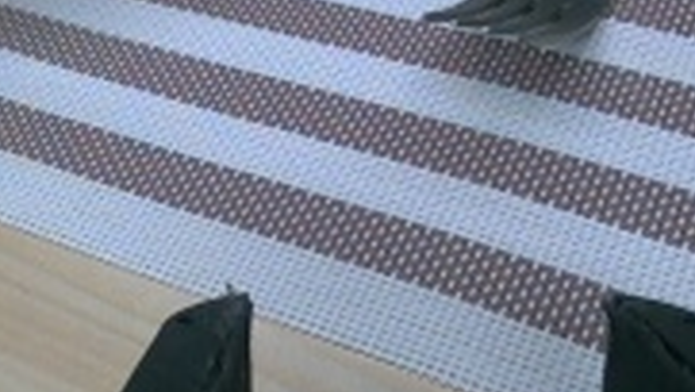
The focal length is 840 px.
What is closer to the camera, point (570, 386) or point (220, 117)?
point (570, 386)

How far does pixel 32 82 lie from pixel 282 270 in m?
0.075

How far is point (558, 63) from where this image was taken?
16.3 centimetres

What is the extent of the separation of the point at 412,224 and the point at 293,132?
3.2 centimetres

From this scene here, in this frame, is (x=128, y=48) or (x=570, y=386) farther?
(x=128, y=48)

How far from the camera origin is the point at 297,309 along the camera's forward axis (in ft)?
0.459

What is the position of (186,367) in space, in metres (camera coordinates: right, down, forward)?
(-0.016, 0.017, 0.080)

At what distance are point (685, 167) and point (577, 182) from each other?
0.061ft

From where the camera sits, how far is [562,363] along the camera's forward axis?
12.8 centimetres

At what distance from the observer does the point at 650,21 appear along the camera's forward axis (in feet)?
0.543

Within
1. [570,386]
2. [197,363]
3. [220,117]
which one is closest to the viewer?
[197,363]

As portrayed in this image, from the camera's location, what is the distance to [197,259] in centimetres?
14.9

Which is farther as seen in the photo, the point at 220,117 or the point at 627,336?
the point at 220,117

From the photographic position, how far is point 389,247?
5.68 inches

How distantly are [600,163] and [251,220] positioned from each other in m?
0.063

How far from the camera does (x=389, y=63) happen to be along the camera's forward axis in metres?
0.169

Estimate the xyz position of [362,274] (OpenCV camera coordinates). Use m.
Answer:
(0.003, 0.014, 0.142)

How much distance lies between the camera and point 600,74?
160 millimetres

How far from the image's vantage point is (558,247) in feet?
0.458

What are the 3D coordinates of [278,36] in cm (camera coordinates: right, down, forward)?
(-1.4, -3.2, 17.8)

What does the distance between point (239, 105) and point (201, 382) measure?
0.322 ft

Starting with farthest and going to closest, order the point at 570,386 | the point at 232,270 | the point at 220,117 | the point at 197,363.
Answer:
the point at 220,117, the point at 232,270, the point at 570,386, the point at 197,363

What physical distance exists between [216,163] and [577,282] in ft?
0.230
